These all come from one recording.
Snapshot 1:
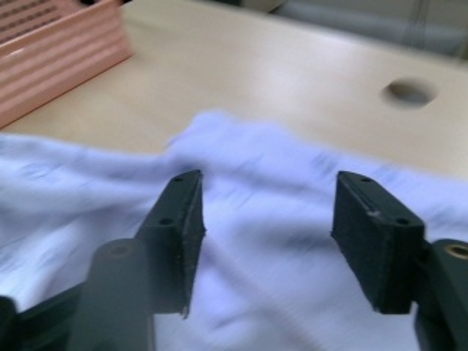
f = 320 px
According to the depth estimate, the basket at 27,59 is 0.37 m from the camera.
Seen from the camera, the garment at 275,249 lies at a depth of 0.21 m.
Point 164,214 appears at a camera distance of 0.08 m.
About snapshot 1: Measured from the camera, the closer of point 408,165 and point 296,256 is point 296,256.
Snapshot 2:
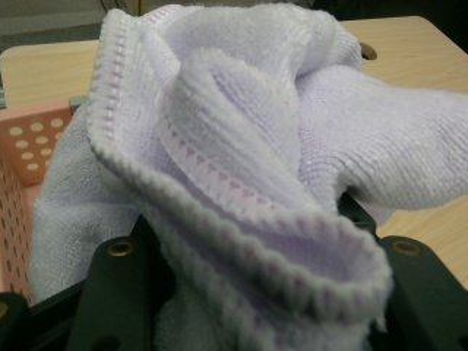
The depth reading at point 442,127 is 0.09 m.
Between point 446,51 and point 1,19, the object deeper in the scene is point 1,19.
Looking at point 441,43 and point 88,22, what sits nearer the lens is point 441,43.
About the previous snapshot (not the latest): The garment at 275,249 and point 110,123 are 0.25 m apart.
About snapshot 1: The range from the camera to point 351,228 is 0.09 m.
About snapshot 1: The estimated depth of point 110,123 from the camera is 0.37 m.
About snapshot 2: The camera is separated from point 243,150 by 0.07 m.
